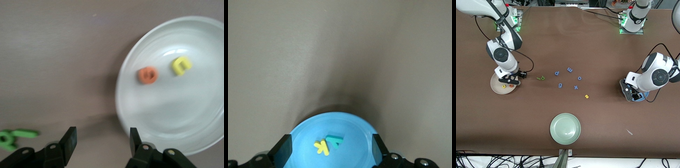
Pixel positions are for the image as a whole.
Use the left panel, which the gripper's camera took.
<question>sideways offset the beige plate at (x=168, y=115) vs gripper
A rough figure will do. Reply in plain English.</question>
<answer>The lateral move that lines the hand up with the beige plate at (x=168, y=115) is 4 inches to the right.</answer>
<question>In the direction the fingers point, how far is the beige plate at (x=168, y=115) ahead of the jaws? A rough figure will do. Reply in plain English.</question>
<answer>In the pointing direction, the distance still to close between the jaws and the beige plate at (x=168, y=115) is 2 inches.</answer>
